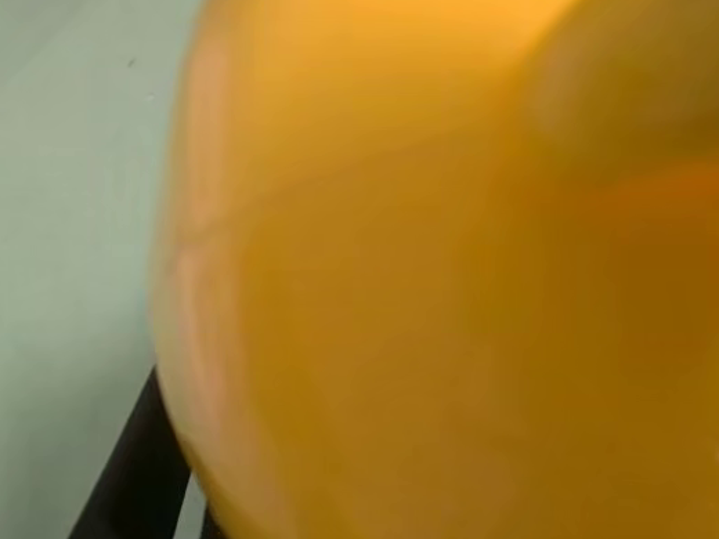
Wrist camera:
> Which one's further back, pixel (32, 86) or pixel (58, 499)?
Pixel (32, 86)
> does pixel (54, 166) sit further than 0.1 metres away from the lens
Yep
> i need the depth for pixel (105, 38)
0.196 metres
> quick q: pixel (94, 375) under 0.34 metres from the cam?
Yep
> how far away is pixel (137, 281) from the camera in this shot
0.175 metres
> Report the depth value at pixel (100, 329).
0.171 metres
